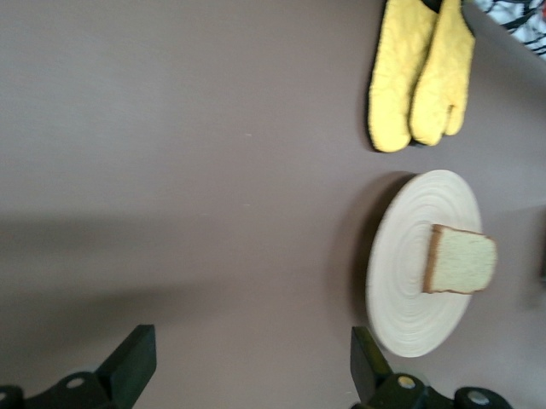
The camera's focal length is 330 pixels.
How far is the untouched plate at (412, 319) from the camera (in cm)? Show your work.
Physical size ≈ 29.7 cm
Edges: (406, 356), (437, 171)
Size in the image = sqrt((437 - 406)^2 + (356 - 171)^2) = 188 px
Distance from the camera = focal length * physical size / size in the image = 330 * 29.7 / 188 = 52.1 cm
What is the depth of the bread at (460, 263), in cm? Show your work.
Physical size ≈ 10.6 cm
Edges: (456, 292), (466, 231)
Size in the image = sqrt((466 - 456)^2 + (292 - 231)^2) = 62 px
Distance from the camera = focal length * physical size / size in the image = 330 * 10.6 / 62 = 56.4 cm
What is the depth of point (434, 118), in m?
0.48
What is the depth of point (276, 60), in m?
0.36
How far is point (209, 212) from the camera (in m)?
0.34
